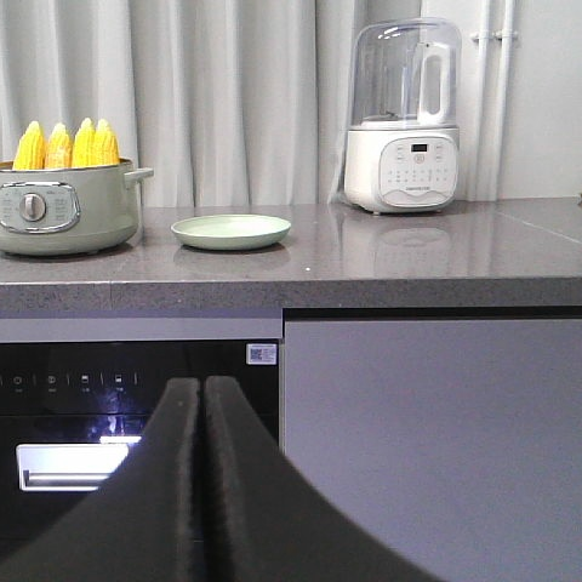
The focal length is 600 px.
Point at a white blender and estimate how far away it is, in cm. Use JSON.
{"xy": [404, 133], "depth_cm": 113.0}
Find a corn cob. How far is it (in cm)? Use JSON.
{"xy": [29, 158], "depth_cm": 99.5}
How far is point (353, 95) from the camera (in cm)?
128.4
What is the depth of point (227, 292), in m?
0.78
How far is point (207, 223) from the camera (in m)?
1.06
